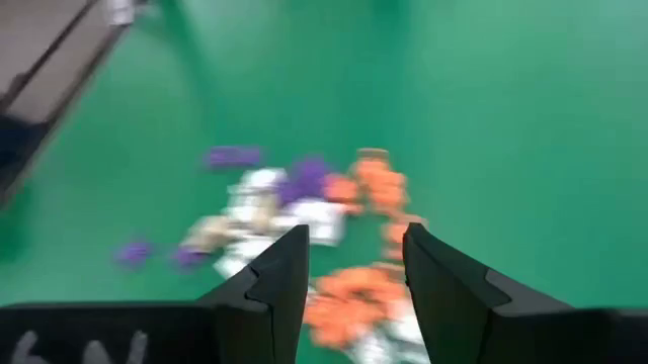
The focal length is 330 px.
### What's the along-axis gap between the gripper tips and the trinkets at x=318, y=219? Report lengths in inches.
4.9 in

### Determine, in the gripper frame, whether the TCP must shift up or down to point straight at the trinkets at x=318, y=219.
down

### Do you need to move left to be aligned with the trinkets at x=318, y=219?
yes

